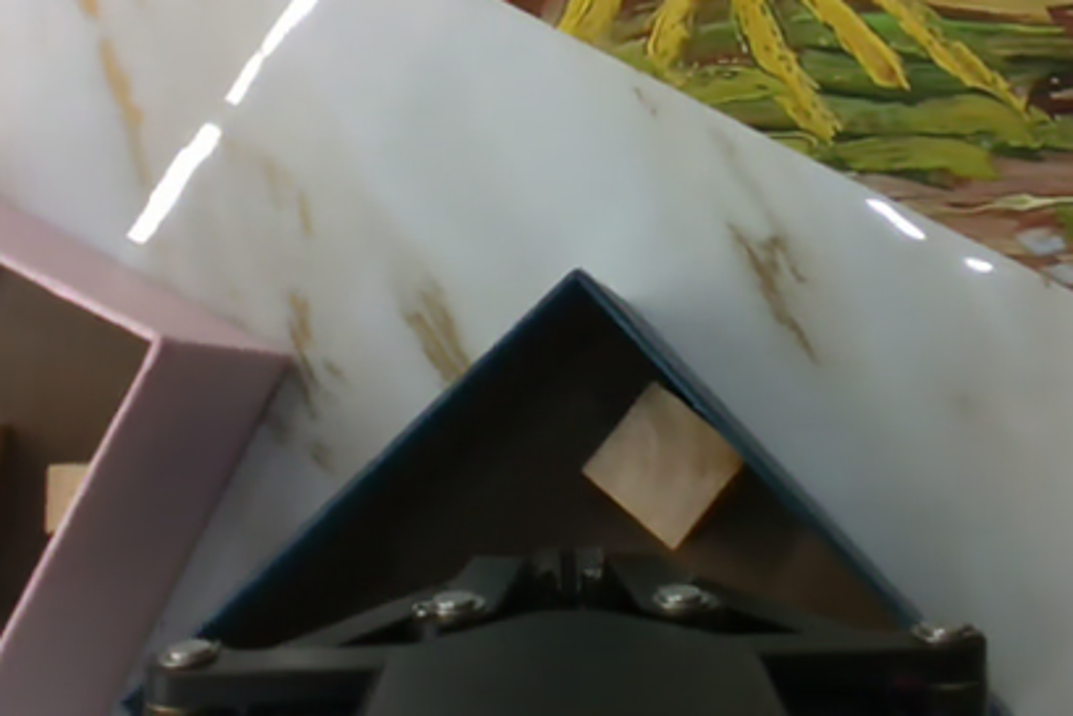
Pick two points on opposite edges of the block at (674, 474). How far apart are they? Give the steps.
True size: about 3.0 cm
Opposite edges: (617, 427), (712, 506)
Size in the image = sqrt((712 - 617)^2 + (506 - 427)^2) = 124 px
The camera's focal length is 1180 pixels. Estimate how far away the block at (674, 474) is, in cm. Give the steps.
Depth = focal length * true size / size in the image = 1180 * 3.0 / 124 = 28.5 cm
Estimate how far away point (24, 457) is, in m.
0.359
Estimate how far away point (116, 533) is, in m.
0.300
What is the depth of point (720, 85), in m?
0.341
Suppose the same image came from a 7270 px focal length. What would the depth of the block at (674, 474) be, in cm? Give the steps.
Depth = focal length * true size / size in the image = 7270 * 3.0 / 124 = 175.9 cm
